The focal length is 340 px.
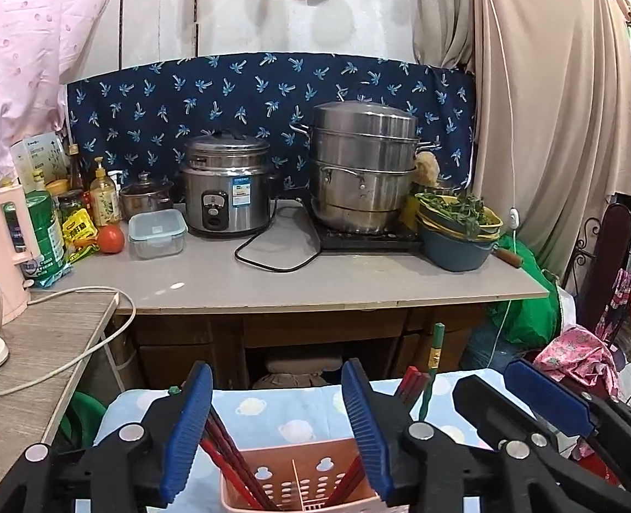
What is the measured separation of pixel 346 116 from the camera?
74.2 centimetres

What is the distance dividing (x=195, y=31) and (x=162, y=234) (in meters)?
0.763

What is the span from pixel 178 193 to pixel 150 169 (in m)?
0.154

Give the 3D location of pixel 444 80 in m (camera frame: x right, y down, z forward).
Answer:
(0.475, -0.628, 1.028)

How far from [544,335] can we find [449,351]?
13.71 inches

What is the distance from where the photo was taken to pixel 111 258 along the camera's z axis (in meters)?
0.747

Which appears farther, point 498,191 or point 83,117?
point 498,191

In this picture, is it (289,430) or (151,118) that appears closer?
(289,430)

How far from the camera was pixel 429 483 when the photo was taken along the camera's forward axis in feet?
0.204

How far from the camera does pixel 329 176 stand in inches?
31.98

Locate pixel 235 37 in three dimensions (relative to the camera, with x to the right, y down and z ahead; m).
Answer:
(-0.253, -0.770, 0.974)

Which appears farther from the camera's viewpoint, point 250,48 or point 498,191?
point 498,191

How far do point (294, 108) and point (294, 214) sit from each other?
0.351m

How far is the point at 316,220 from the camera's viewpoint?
922 millimetres

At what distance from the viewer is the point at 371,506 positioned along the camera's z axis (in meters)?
0.215

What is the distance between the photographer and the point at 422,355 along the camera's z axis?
94.8cm

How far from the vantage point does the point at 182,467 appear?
74mm
